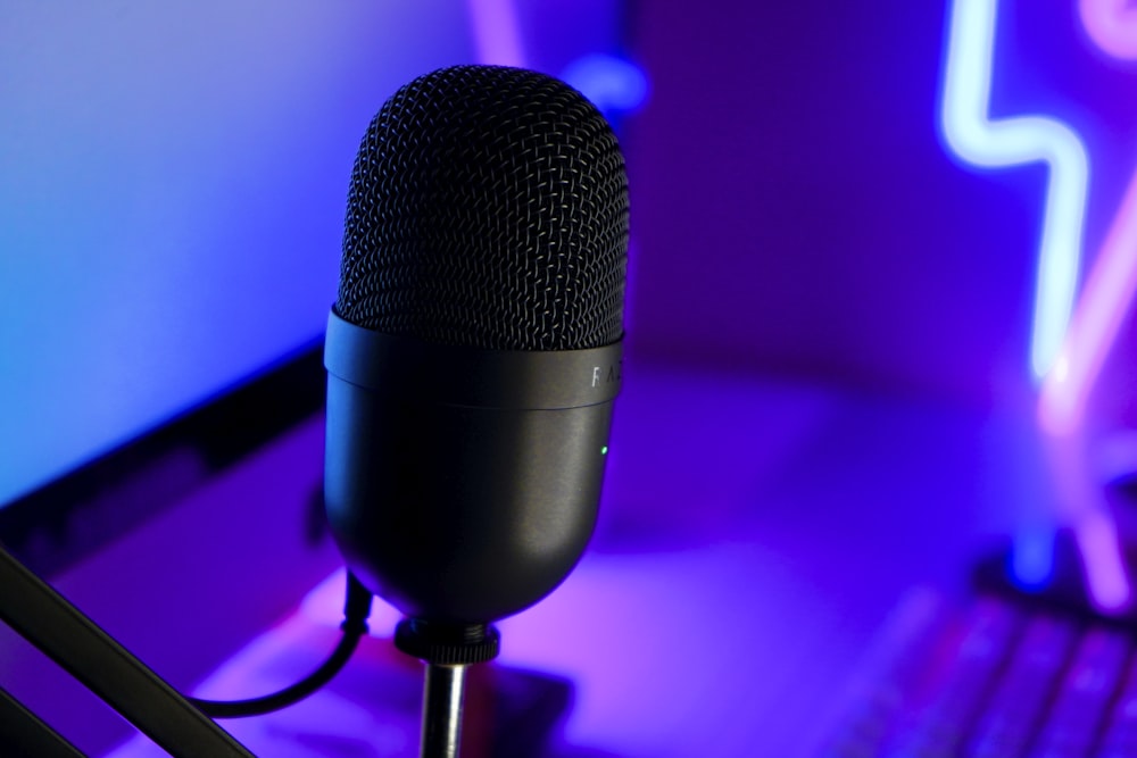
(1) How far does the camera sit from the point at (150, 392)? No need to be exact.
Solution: 0.47 metres
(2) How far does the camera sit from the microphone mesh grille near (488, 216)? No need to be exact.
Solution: 0.33 metres
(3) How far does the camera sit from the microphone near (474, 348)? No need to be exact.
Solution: 0.33 metres
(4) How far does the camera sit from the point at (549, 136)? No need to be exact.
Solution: 0.33 metres
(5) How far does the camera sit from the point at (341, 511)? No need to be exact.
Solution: 0.35 metres
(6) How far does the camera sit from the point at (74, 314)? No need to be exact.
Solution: 0.43 metres
